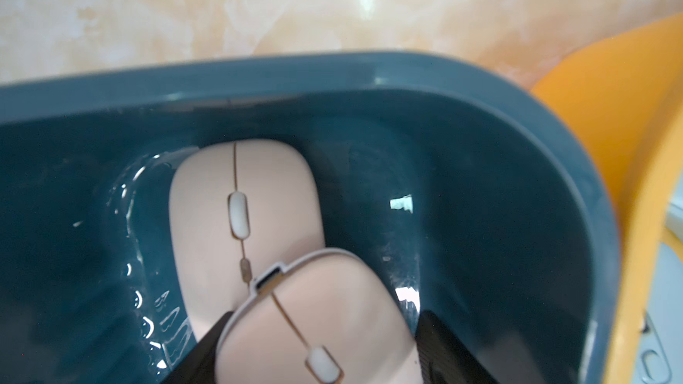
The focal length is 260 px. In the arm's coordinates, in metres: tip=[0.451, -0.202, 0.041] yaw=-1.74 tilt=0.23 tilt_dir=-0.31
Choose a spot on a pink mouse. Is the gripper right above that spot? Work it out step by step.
Pink mouse: at (324, 359)
Spot straight below the gripper: (331, 327)
Error right in the picture ≈ -0.002 m
Error up in the picture ≈ 0.005 m, after correcting for the viewing angle (in raw pixels, the point is below the landing spot)
Picture right, in the arm's axes = (cos(yaw), sin(yaw)) = (cos(-1.74), sin(-1.74)) = (-0.168, -0.986)
Picture up, in the arm's axes = (-sin(yaw), cos(yaw)) = (0.986, -0.168)
Move = error right × picture right + error up × picture up = -0.002 × (-0.168, -0.986) + 0.005 × (0.986, -0.168) = (0.005, 0.001) m
Target = tip + move = (0.451, -0.202) + (0.005, 0.001) = (0.456, -0.201) m
Distance to move = √(0.005² + 0.001²) = 0.005 m
Lined up (within 0.02 m)? 0.005 < 0.02, so yes
